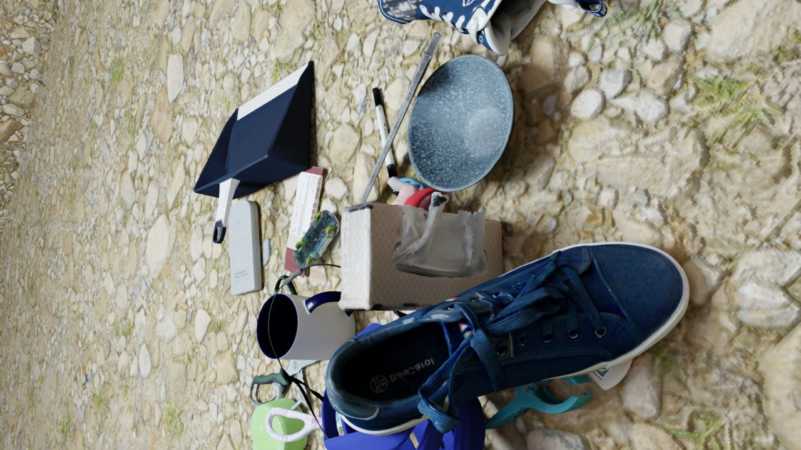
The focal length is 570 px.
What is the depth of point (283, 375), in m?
0.834
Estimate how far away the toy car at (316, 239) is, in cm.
78.6
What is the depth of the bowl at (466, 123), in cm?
58.5
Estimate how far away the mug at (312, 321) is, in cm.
71.4
